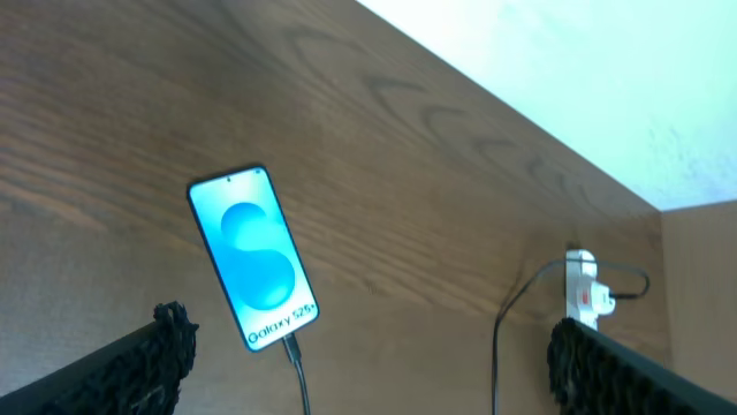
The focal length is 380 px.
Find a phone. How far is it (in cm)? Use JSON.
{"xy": [234, 202], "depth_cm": 33.7}
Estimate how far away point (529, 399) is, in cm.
53.5
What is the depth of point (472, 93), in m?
0.576
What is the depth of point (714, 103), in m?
0.554
